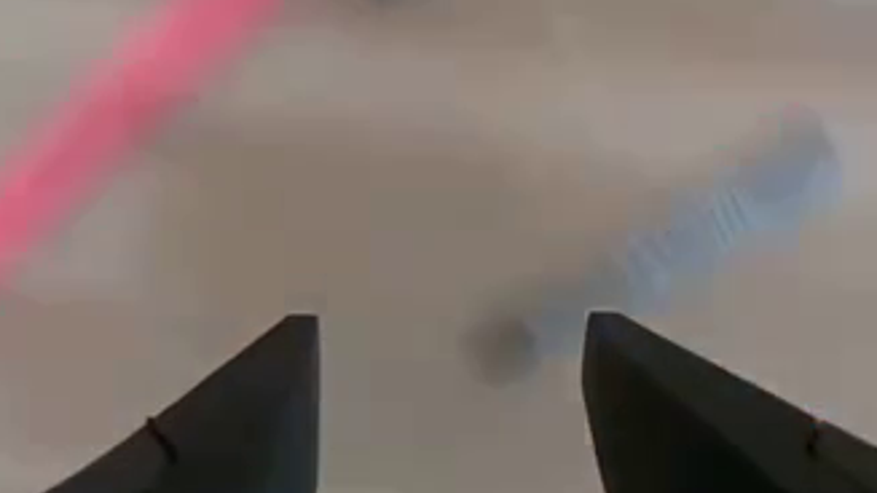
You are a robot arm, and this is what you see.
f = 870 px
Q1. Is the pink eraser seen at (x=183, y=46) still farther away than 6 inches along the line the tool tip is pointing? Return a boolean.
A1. false

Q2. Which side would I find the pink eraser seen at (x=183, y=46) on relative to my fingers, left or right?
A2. left

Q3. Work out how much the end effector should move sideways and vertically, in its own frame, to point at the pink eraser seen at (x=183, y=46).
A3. 2.0 inches to the left, 1.0 inches up

